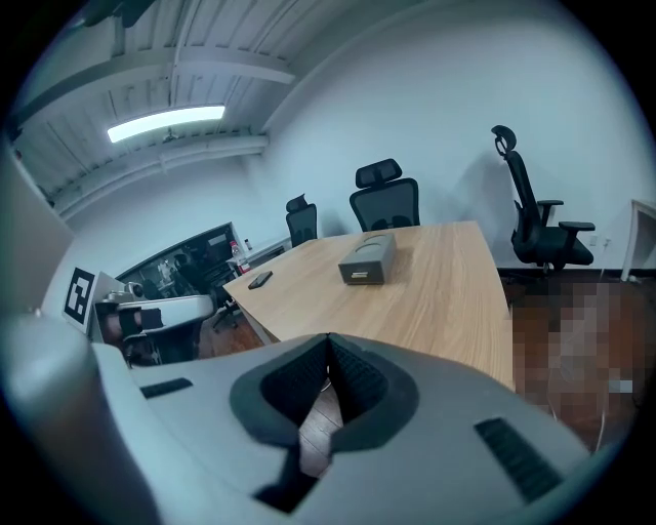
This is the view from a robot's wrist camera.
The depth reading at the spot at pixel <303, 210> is 6 feet.
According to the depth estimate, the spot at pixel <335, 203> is 6 feet from the camera.
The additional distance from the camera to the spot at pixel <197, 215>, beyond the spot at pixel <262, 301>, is 5 feet.
